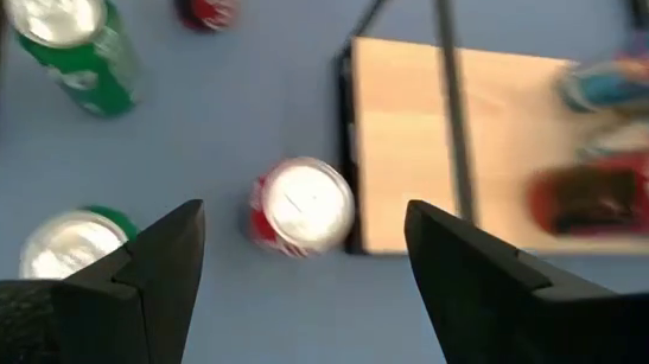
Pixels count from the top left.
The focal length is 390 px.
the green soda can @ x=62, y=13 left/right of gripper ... left
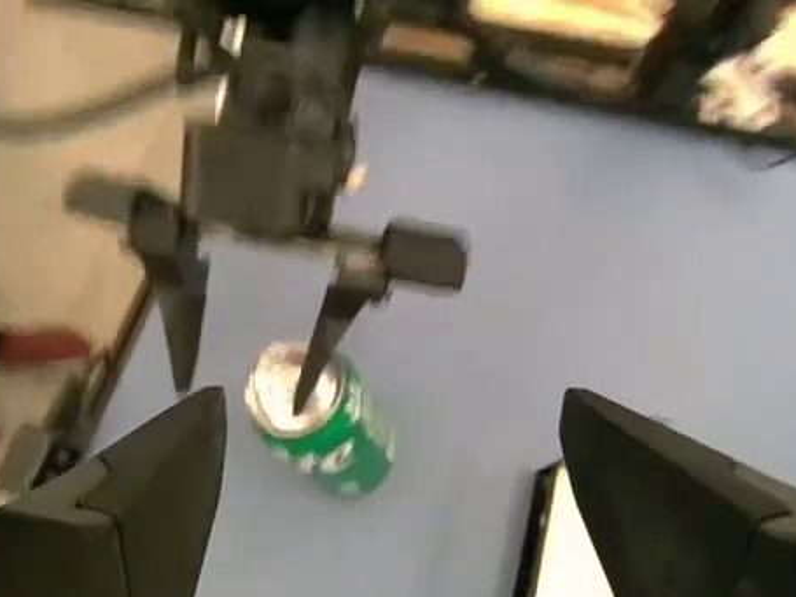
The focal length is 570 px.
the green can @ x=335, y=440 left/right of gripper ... left
